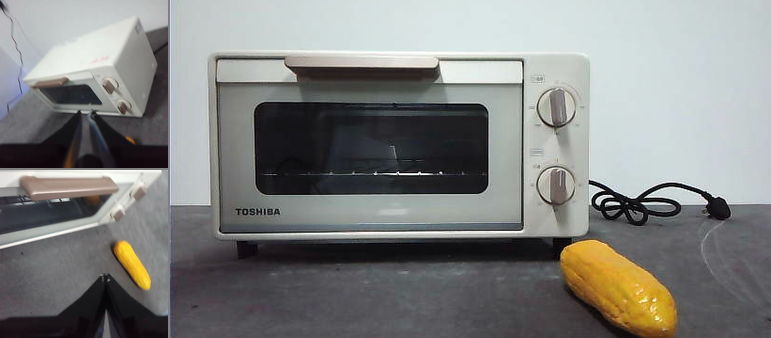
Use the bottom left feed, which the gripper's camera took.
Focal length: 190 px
[request] What translation, sideways and vertical only, points the jaws at the oven handle at <69, 186> (centimetres)?
[reply] 4.3 left and 5.6 up
[request] What's the left-right separation from the fingertips to the corn at <132, 265> (centimetres)?
[reply] 6.4 right
[request] Depth estimate for the corn at <132, 265>, please. (Unit: centimetres) Leave out the unit.
[reply] 44.6
[request] How far must you still advance to be level with the oven handle at <69, 186> (centimetres)? Leave out the unit.
[reply] 12.5
